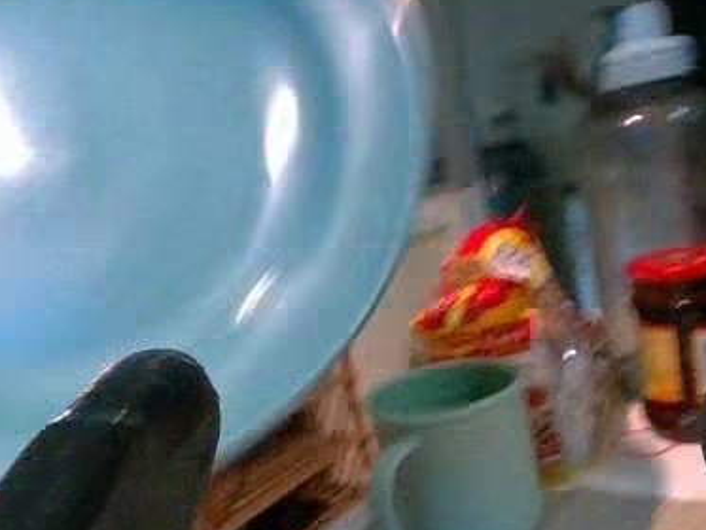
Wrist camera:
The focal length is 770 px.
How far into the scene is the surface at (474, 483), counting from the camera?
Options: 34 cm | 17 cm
34 cm
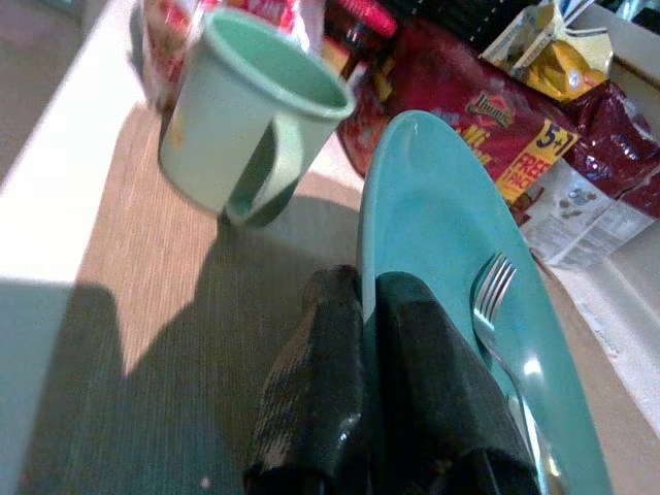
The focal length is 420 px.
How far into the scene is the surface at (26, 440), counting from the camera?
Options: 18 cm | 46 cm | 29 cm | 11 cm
11 cm
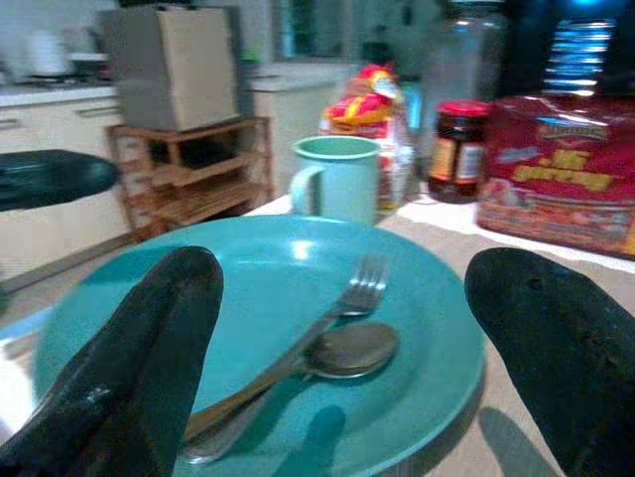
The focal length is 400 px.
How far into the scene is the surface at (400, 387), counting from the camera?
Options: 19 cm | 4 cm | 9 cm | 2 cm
19 cm
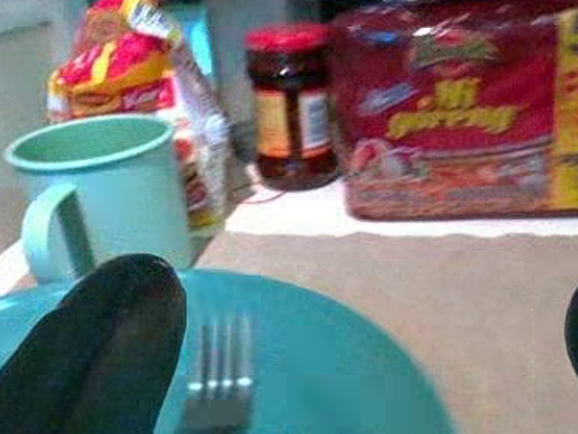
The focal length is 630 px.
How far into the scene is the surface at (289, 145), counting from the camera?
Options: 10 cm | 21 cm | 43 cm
43 cm
